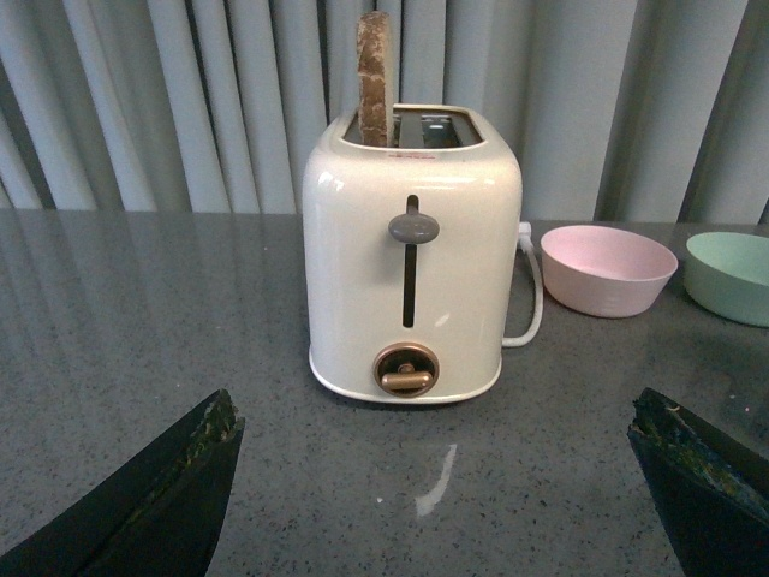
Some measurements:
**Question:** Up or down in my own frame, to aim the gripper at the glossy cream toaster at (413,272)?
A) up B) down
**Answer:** B)

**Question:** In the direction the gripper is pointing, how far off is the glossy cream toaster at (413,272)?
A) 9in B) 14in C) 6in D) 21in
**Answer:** C)

